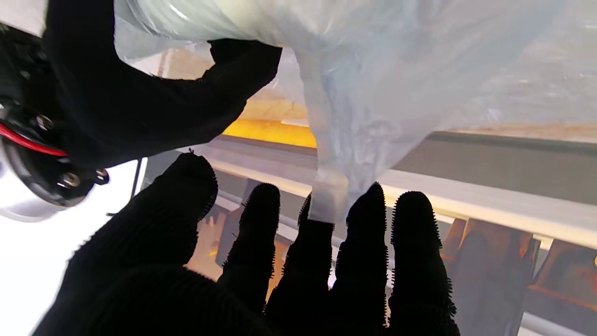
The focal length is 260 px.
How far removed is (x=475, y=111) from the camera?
1.094 ft

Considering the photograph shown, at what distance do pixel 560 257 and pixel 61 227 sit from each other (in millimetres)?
1355

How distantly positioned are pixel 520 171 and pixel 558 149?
52mm

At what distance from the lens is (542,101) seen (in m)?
0.263

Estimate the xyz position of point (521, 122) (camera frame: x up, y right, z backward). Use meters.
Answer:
(0.070, 0.300, -0.329)

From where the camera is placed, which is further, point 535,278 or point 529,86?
point 535,278

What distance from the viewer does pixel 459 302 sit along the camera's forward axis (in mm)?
361

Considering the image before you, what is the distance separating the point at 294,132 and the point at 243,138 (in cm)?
19.6

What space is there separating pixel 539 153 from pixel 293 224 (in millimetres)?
441

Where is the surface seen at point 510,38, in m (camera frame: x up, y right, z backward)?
(0.102, 0.163, -0.187)

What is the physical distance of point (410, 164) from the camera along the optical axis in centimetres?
46.5

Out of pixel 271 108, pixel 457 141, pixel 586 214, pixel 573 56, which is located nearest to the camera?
pixel 573 56

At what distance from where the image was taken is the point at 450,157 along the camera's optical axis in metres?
0.428

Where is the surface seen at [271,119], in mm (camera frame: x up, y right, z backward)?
(158, -57, -707)

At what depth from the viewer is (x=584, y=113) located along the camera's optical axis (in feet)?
0.866

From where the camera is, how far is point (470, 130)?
403 millimetres

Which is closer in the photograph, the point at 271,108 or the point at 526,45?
the point at 526,45

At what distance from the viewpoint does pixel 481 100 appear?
0.972ft

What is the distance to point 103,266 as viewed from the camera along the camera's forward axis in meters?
0.056

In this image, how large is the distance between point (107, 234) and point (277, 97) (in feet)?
1.545

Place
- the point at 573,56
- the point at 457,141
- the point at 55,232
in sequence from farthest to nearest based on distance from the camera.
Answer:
the point at 55,232
the point at 457,141
the point at 573,56

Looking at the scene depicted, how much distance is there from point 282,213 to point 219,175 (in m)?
0.299

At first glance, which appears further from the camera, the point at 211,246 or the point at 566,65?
the point at 211,246
